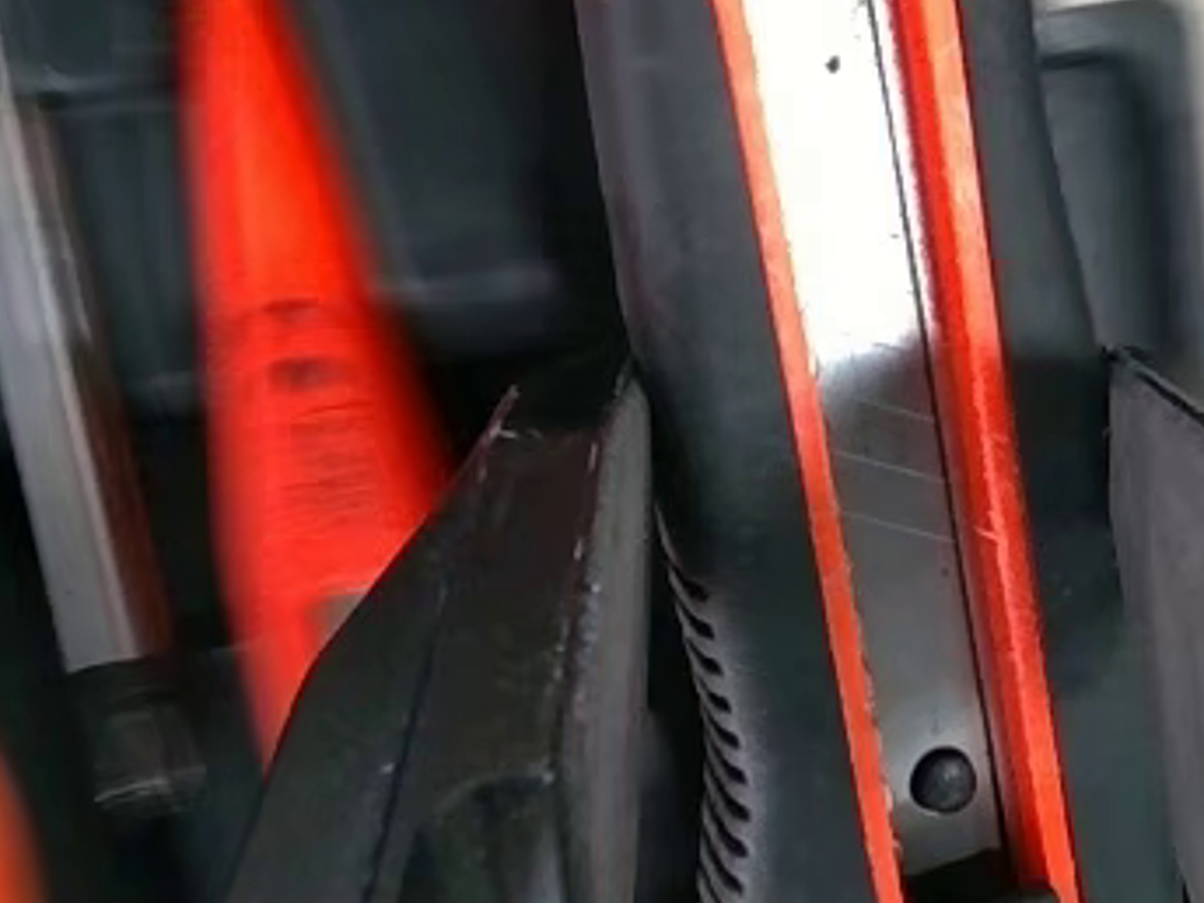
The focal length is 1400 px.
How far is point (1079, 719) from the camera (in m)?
0.103
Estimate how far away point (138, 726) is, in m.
0.113
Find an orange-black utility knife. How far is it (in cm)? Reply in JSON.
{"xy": [943, 883], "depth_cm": 10.7}
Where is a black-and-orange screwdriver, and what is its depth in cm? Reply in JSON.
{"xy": [327, 439], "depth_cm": 10.6}
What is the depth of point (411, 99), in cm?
10.4
